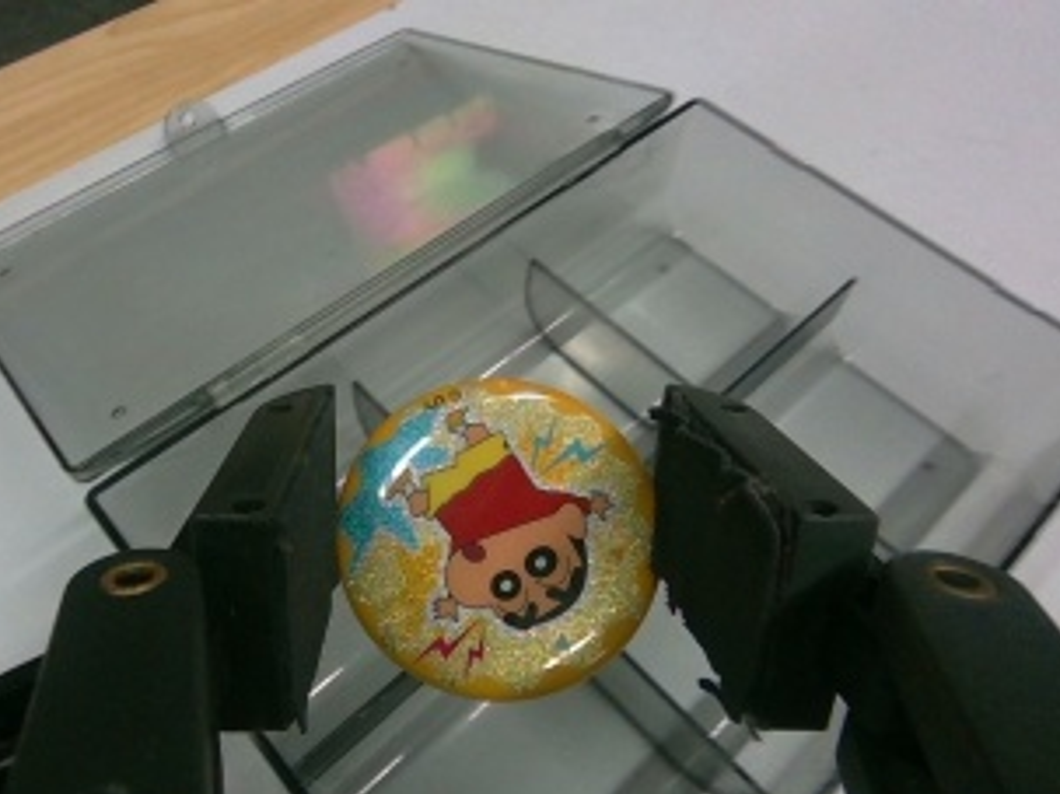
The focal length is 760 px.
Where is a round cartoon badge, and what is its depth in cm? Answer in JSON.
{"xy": [495, 498], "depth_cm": 9.2}
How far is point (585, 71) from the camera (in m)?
0.279
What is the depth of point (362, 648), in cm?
16.6
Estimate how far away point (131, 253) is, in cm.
23.1
